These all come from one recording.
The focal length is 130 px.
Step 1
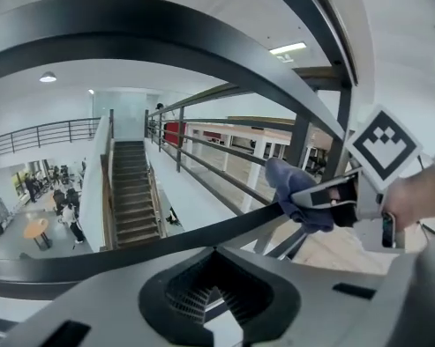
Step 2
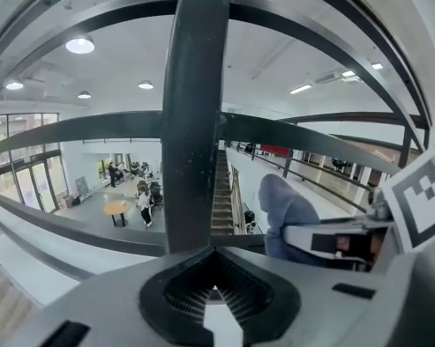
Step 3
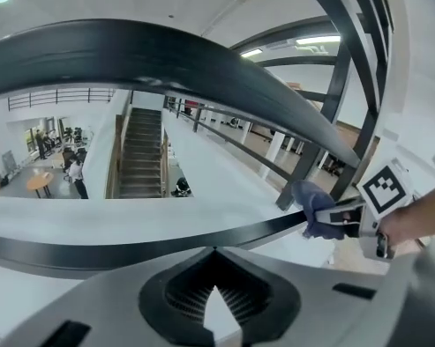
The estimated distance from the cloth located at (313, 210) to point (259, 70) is 0.3 m.
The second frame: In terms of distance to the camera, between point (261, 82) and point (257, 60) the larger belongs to point (261, 82).
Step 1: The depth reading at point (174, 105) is 1.6 m.
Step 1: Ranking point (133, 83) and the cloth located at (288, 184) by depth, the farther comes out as point (133, 83).
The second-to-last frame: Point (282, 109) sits 5.8 m from the camera.
